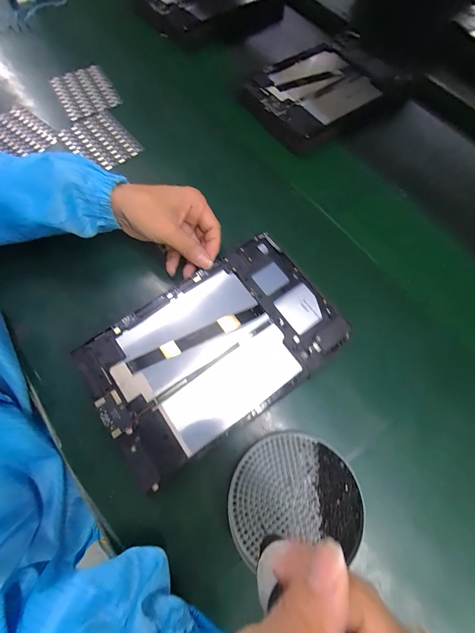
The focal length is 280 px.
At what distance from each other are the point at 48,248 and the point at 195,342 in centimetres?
22.3

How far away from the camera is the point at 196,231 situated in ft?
1.041

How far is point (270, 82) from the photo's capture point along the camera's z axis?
1.318ft

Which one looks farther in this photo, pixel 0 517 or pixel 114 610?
pixel 0 517

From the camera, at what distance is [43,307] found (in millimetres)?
351

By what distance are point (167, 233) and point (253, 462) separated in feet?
0.763

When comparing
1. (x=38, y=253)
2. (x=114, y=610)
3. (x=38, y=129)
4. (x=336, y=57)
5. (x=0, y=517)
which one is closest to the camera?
(x=114, y=610)

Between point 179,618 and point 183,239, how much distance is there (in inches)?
11.65

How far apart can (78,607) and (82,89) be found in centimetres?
59.7

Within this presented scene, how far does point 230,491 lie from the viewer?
250 millimetres

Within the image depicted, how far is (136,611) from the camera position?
17.4 cm

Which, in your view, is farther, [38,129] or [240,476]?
[38,129]

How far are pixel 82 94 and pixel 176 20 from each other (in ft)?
0.712

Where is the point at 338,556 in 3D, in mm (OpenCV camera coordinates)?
(40, 96, 112)

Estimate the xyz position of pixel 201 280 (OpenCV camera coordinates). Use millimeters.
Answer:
(-38, -38, 294)

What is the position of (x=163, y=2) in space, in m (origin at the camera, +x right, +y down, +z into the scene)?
(-0.127, -0.540, 0.478)

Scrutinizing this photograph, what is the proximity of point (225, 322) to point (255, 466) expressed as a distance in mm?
138

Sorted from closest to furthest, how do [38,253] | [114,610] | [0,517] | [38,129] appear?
[114,610] → [0,517] → [38,253] → [38,129]

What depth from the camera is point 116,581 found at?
0.671ft

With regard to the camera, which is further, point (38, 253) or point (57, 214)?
point (38, 253)

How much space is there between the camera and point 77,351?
0.876ft

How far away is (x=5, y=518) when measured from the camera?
0.254 m

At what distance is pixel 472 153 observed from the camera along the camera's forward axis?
0.403 metres
